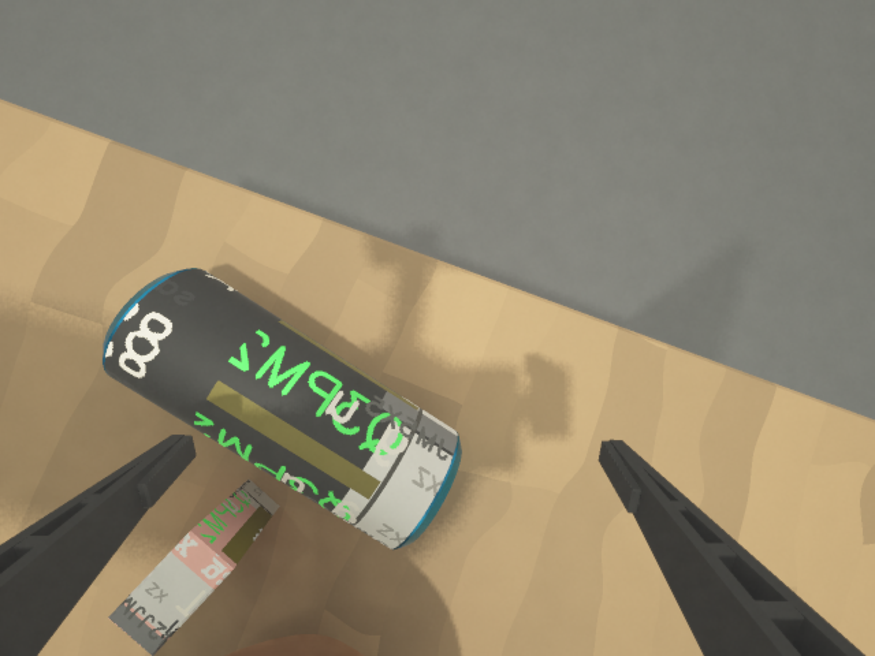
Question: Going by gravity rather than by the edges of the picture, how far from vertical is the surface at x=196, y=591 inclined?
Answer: 90 degrees.

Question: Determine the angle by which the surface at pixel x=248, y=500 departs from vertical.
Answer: 0 degrees.

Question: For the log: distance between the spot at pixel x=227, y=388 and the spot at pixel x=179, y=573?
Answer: 6 cm.

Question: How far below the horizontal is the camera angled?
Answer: 83 degrees.

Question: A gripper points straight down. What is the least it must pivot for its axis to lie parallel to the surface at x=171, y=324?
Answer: 75 degrees.

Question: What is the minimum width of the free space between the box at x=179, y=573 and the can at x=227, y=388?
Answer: 2 cm.

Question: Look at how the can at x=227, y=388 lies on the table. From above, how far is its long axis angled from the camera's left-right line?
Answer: 33 degrees.

